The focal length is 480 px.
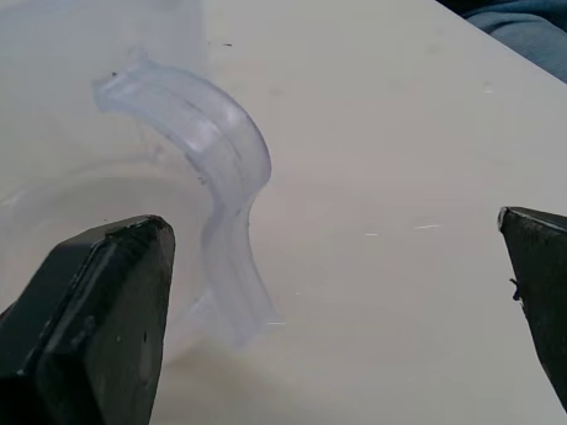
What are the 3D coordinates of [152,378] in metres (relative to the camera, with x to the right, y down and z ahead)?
(-0.022, 0.028, 0.081)

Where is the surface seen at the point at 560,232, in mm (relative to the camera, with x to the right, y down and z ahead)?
(45, 3, 76)

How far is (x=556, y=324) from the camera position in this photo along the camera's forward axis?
76mm

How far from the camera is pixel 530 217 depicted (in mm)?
88

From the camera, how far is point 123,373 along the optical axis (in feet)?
0.223

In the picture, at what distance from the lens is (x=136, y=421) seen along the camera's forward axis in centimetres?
7.2

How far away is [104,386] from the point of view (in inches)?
2.43

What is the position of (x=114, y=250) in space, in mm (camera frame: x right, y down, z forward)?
(-25, 6, 73)

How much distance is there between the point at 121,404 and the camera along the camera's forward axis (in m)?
0.067

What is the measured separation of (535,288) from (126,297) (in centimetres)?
6.9

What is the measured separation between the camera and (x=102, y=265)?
69 millimetres

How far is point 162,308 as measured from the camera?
0.300 feet

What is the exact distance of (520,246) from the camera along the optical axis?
90 millimetres
